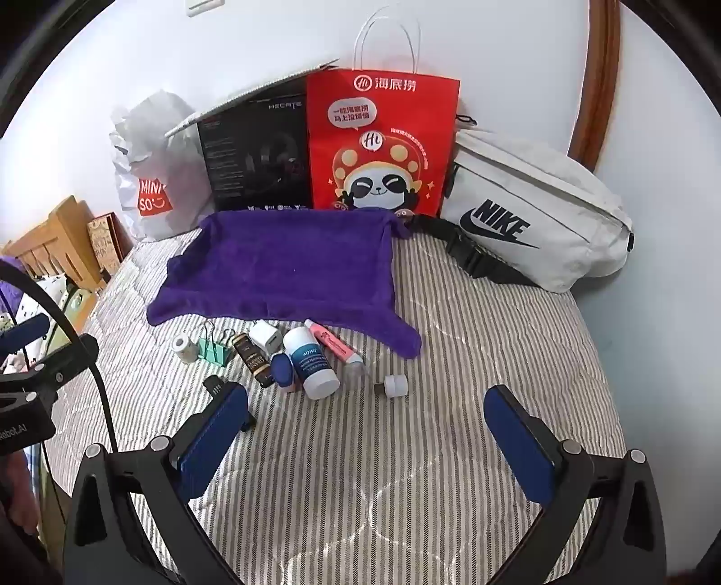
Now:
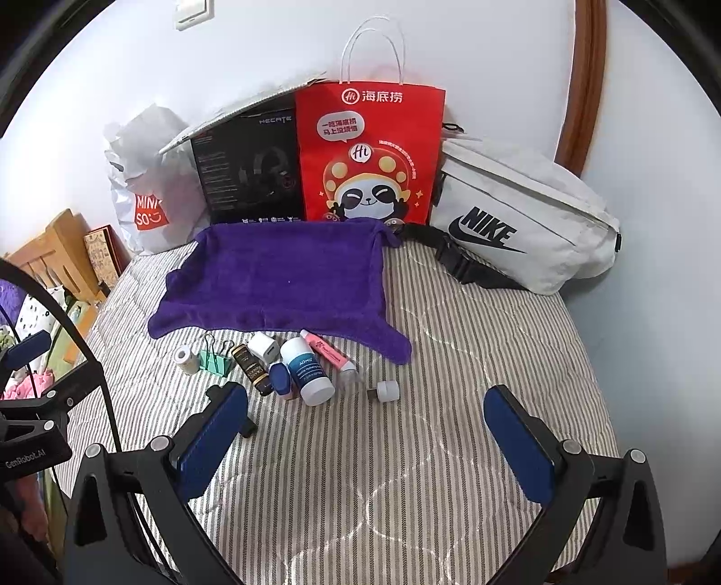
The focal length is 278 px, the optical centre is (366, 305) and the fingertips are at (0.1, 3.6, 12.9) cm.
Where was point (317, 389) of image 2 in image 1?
[320, 381]
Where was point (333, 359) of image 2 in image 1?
[339, 350]
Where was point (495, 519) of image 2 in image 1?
[504, 524]
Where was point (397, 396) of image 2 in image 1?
[405, 392]
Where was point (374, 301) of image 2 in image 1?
[382, 292]
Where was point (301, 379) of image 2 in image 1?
[304, 370]
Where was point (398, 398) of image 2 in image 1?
[406, 393]
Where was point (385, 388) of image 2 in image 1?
[393, 383]
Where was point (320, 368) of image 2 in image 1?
[325, 359]
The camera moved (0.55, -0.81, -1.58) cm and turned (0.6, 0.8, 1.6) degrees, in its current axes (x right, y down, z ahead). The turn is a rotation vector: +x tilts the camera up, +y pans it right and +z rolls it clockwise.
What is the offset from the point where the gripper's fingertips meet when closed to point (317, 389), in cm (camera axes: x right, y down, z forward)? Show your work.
In image 1: (320, 381)
Lens distortion: small
Without the rotation = (320, 381) rotated by (-0.6, -0.8, -1.6) degrees = (318, 386)
Disparity in y = 386 − 389 = -3 px, too small to triangulate
Estimated depth ≈ 27.3 cm
Right of the camera ≈ -5.1 cm
Down from the camera ≈ 8.6 cm
Offset = (right, down, depth) − fingertips = (-5.1, 8.6, 27.3) − (0.1, 3.6, 12.9) = (-5.2, 5.0, 14.4) cm
Between the fingers? no
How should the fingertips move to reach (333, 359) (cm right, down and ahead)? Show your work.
In image 1: (339, 350)
Lens distortion: small
Without the rotation = (339, 350) rotated by (-0.6, -0.8, -1.6) degrees = (336, 354)
Disparity in y = 354 − 359 = -5 px, too small to triangulate
Estimated depth ≈ 32.2 cm
Right of the camera = (x − centre x) × depth ÷ focal length = (333 − 366) × 32.2 ÷ 278 = -3.8 cm
Down from the camera = (y − centre y) × depth ÷ focal length = (359 − 305) × 32.2 ÷ 278 = 6.3 cm
Offset = (right, down, depth) − fingertips = (-3.8, 6.3, 32.2) − (0.1, 3.6, 12.9) = (-3.9, 2.7, 19.3) cm
Between the fingers? no
